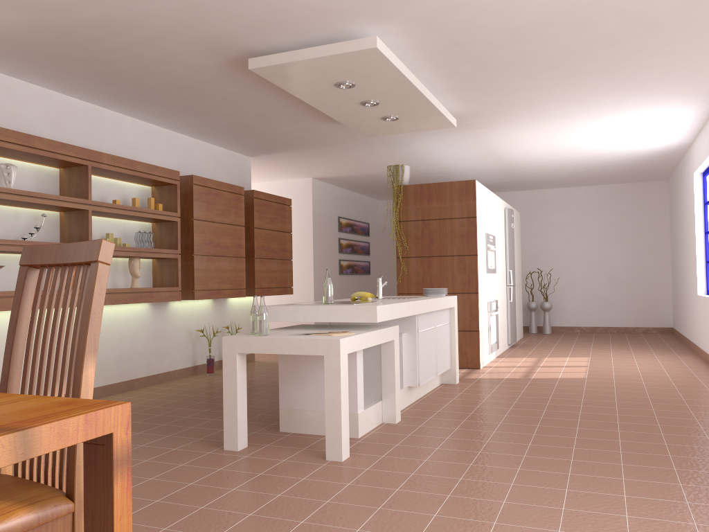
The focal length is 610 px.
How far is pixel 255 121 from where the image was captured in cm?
589

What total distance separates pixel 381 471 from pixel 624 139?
5.47 m

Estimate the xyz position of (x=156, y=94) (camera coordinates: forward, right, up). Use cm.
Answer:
(499, -161, 139)

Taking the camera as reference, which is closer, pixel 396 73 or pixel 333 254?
pixel 396 73

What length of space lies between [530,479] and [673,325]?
27.1 feet

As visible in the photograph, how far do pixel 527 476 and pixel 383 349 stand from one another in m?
1.40

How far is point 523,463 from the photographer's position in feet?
10.3

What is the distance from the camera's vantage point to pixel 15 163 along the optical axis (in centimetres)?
444

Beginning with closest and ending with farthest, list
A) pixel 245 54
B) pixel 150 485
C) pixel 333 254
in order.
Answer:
pixel 150 485
pixel 245 54
pixel 333 254

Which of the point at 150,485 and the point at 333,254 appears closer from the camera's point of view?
the point at 150,485

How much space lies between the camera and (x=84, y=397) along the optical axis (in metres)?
1.39

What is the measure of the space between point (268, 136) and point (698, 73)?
3.98 metres

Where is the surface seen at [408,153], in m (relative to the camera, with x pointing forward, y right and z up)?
(7.51, 0.66, 1.38)

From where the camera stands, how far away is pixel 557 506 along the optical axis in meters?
2.55

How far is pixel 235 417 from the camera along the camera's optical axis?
348 cm

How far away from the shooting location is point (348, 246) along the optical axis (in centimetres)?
1036

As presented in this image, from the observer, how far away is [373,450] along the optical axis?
343cm

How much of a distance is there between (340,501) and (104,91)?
380 cm

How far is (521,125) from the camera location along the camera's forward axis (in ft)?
20.4

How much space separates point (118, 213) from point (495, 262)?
442 centimetres

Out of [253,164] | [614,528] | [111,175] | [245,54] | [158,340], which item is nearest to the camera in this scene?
[614,528]

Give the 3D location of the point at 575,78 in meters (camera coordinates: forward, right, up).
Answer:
(4.80, 1.73, 1.46)

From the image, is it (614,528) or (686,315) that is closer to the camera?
(614,528)
